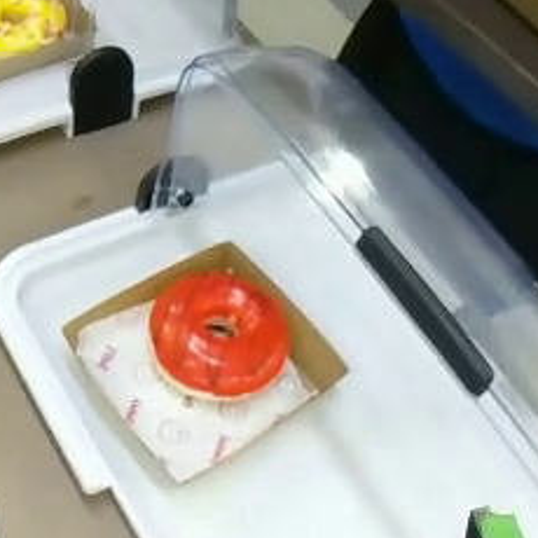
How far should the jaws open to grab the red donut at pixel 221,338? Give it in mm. 88
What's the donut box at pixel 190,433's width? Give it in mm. 134
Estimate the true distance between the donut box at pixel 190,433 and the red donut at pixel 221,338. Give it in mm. 64
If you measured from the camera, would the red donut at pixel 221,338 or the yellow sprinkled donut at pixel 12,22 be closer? red donut
